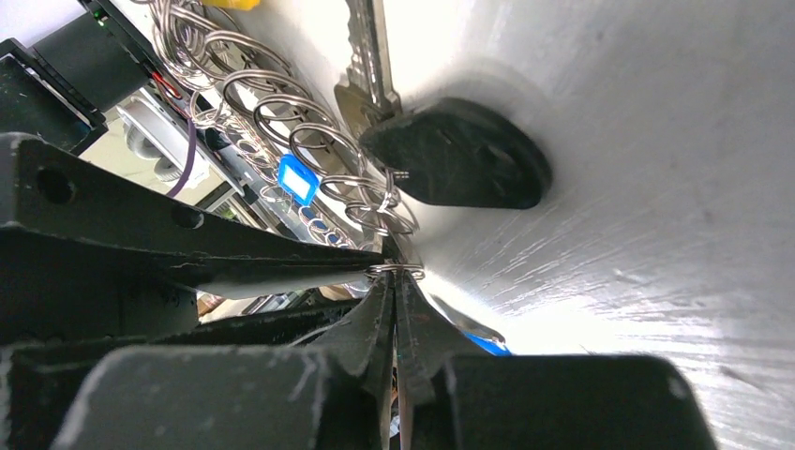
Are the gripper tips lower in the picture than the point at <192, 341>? no
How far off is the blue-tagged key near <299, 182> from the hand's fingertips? 5.7 centimeters
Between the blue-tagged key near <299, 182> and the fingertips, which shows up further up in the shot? the blue-tagged key near <299, 182>
